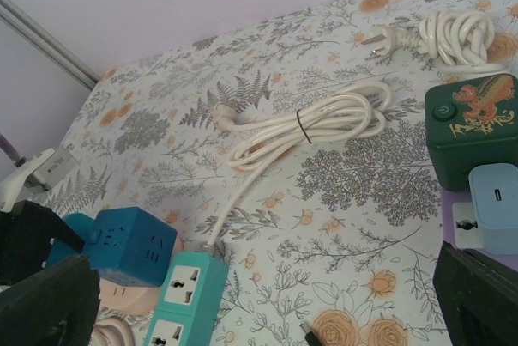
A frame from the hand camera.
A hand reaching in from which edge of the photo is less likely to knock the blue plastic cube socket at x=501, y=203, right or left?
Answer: left
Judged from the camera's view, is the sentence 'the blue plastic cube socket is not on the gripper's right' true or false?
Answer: false
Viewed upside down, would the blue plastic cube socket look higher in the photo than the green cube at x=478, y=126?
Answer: yes
